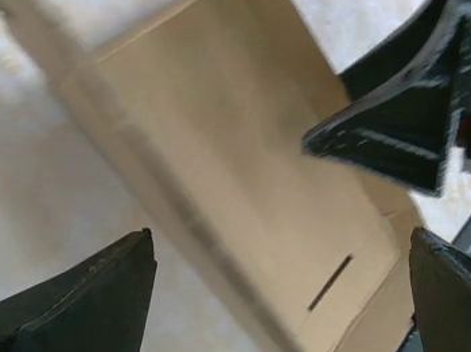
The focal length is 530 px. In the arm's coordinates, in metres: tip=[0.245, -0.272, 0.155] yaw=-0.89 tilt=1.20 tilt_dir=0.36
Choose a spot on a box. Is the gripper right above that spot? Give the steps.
Box: pixel (198, 102)
Spot straight below the gripper: (100, 263)
Error right in the image ≈ 0.049 m
Error up in the image ≈ 0.093 m
Image right, in the arm's axes = (cos(yaw), sin(yaw)) = (cos(-0.89), sin(-0.89)) = (0.629, -0.777)
Image up, in the arm's axes = (-sin(yaw), cos(yaw)) = (0.777, 0.629)
Move = error right * image right + error up * image up = 0.049 * (0.629, -0.777) + 0.093 * (0.777, 0.629) = (0.103, 0.020) m
New position = tip + move = (0.245, -0.272) + (0.103, 0.020) = (0.348, -0.252) m
Length of the move = sqrt(0.103^2 + 0.020^2) = 0.105 m
Lined up (within 0.02 m)? 0.105 >= 0.02, so no
